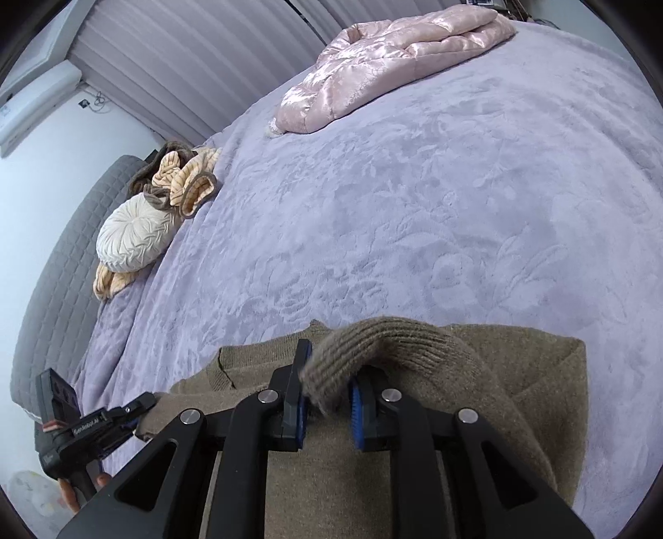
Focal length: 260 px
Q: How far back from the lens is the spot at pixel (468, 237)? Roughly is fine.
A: 16 centimetres.
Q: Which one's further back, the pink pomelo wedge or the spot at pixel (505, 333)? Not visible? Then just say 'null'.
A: null
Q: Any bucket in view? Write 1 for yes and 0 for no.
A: 0
